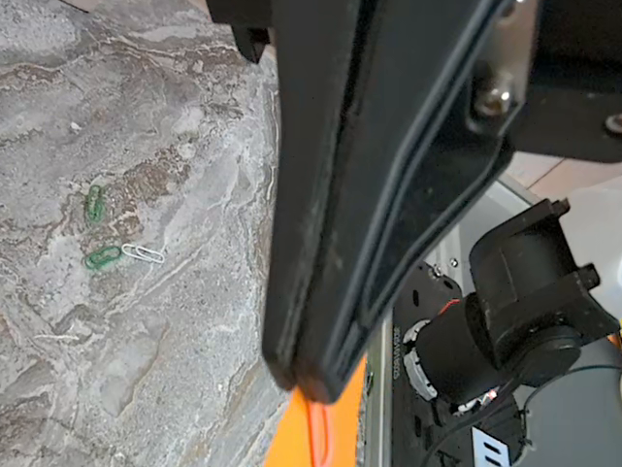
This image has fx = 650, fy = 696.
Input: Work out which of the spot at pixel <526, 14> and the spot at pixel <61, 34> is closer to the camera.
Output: The spot at pixel <526, 14> is the nearer one.
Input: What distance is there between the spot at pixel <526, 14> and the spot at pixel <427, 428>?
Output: roughly 36.1 cm
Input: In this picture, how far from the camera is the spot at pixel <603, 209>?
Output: The depth is 39.0 cm.
